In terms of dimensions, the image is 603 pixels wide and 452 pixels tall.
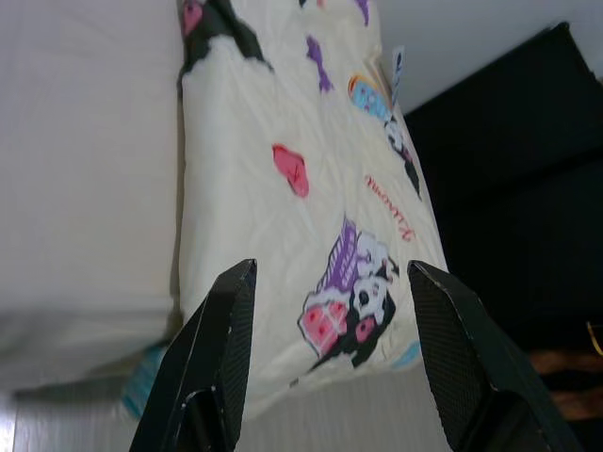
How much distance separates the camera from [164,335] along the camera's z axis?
33.9 cm

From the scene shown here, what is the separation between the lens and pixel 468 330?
78 mm

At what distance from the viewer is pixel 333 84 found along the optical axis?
0.73 m

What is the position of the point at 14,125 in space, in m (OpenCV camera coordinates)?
(-0.209, -0.069, 0.277)

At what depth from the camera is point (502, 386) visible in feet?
0.22

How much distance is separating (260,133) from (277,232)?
0.12m

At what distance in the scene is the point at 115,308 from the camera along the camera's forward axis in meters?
0.29

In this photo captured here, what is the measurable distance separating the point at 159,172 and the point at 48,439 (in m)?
0.56

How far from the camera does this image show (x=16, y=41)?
302 millimetres

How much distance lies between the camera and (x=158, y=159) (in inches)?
14.14

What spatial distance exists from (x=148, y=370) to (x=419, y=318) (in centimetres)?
31.3

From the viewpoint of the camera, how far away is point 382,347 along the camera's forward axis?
0.55m

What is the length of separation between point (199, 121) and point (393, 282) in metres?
0.35

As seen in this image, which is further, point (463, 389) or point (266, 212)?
point (266, 212)

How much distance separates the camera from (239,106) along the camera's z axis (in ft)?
1.41

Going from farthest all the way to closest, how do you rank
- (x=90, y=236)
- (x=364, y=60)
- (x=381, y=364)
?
1. (x=364, y=60)
2. (x=381, y=364)
3. (x=90, y=236)

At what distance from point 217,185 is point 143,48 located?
17.4cm

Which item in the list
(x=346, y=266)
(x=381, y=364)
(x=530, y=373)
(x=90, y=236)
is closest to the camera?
(x=530, y=373)

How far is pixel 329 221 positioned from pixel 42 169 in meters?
0.31

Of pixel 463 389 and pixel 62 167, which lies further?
pixel 62 167

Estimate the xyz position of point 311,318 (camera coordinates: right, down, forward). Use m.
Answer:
(0.013, 0.109, 0.415)

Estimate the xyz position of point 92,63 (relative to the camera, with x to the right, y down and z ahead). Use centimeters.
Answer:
(-19.0, -14.3, 34.7)

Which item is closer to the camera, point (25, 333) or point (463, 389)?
point (463, 389)
